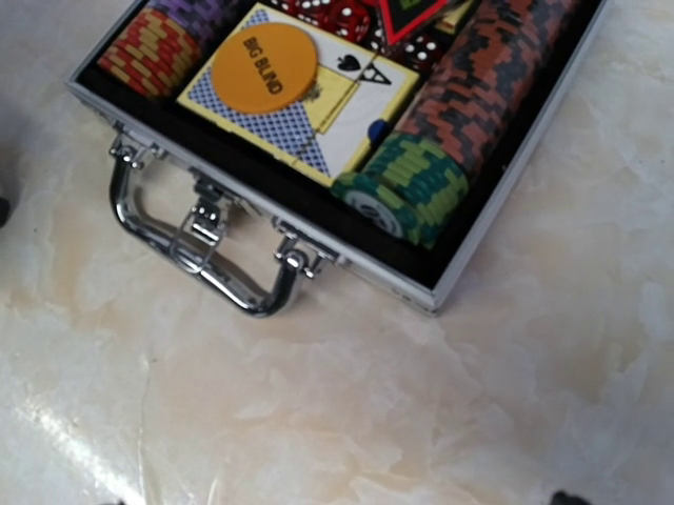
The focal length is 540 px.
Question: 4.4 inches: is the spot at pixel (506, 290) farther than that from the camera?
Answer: Yes.

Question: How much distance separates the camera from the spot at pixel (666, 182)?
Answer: 9 inches.

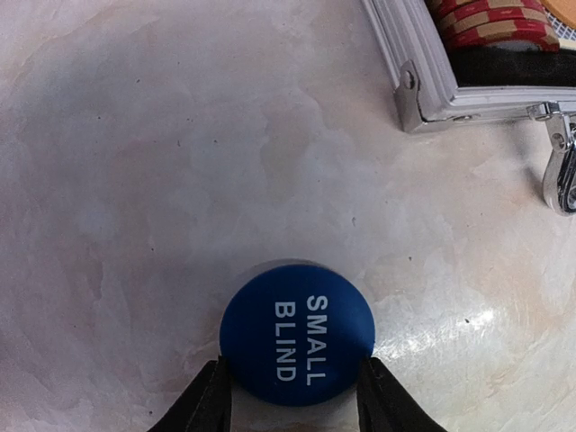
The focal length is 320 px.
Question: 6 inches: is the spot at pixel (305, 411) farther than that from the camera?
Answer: No.

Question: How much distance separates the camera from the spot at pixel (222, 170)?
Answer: 4 inches.

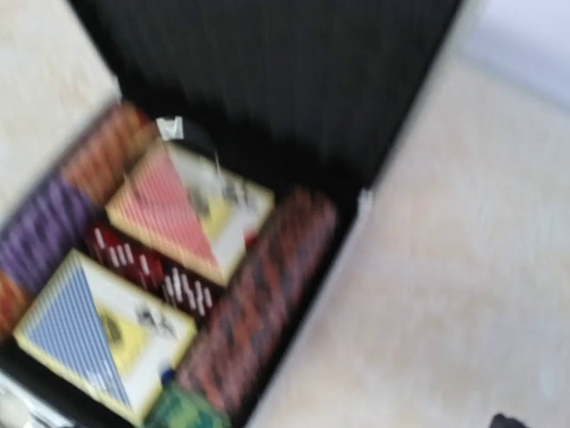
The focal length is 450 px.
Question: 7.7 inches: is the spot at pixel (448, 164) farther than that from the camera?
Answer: Yes.

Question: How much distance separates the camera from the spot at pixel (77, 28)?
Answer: 16 inches.

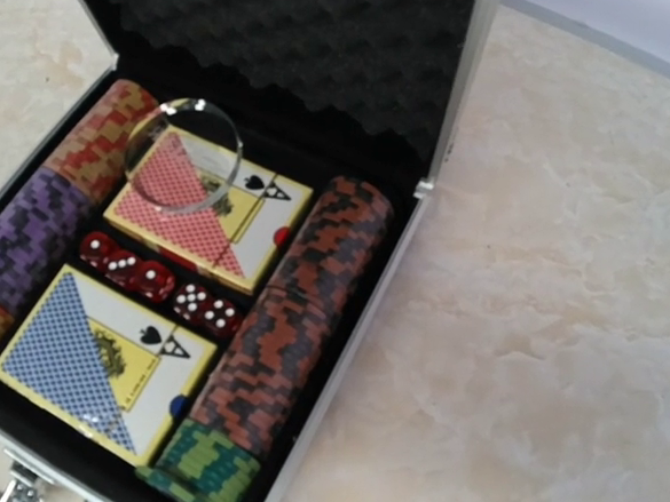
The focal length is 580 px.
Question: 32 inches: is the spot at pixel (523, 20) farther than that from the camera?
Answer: No.

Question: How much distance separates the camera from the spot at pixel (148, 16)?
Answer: 12 inches.

